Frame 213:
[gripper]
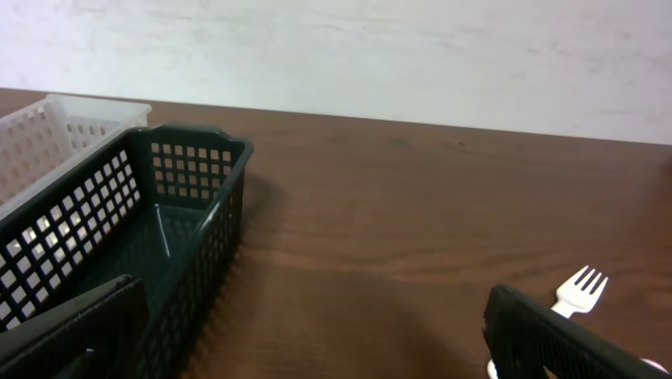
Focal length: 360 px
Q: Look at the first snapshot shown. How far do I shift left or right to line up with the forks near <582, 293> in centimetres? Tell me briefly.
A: Looks like 23.3 cm right.
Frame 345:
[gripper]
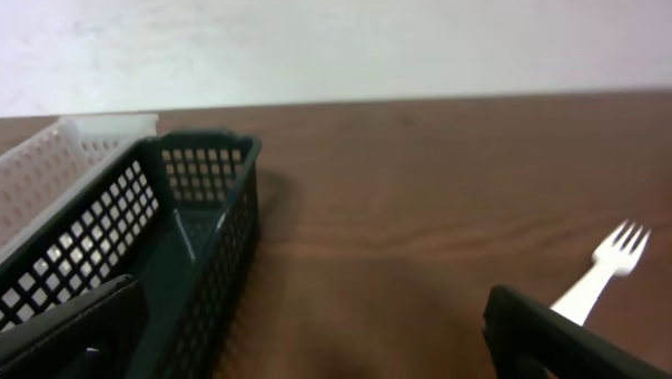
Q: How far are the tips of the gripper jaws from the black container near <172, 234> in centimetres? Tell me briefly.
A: Around 30.4 cm, I'd say.
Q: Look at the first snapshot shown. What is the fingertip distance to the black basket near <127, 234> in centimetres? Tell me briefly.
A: Around 31.0 cm, I'd say.
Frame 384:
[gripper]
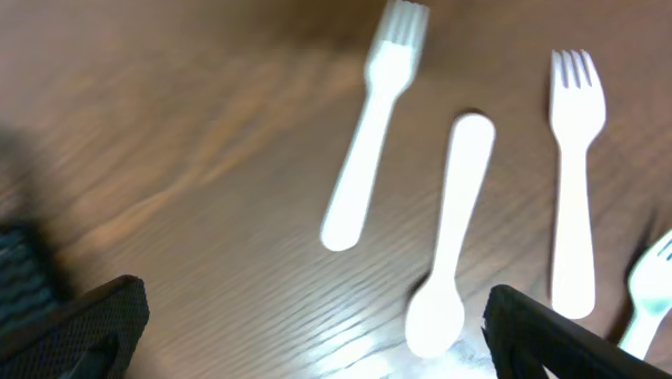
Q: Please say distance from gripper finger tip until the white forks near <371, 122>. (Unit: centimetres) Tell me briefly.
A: 16.4 cm, roughly.
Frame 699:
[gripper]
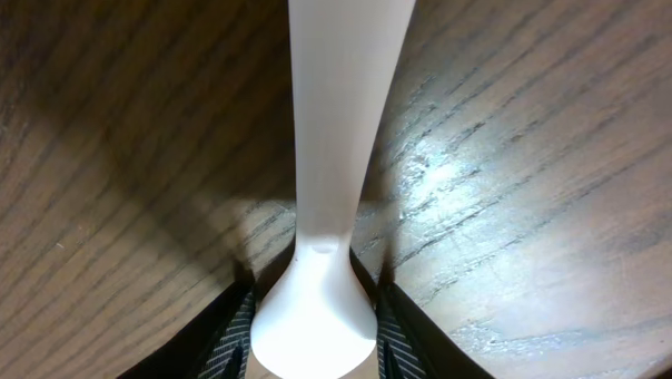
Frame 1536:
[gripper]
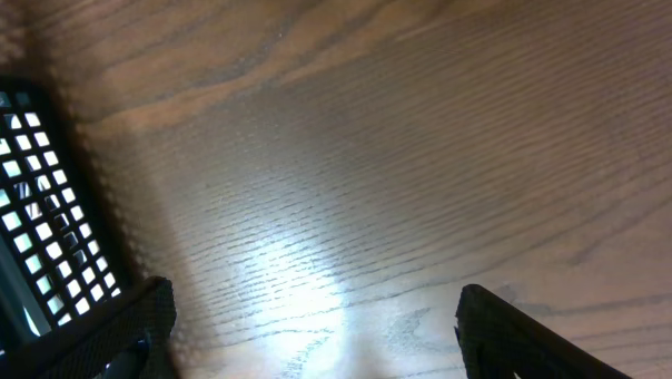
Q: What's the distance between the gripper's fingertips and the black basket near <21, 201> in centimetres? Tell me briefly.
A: My estimate: 18.0 cm.
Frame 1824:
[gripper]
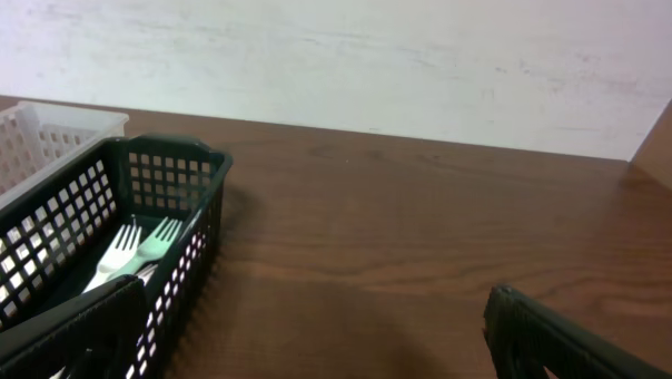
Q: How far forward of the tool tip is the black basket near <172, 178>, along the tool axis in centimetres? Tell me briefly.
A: About 25.0 cm along the axis.
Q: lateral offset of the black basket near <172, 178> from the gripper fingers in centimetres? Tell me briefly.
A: Probably 14.1 cm left.
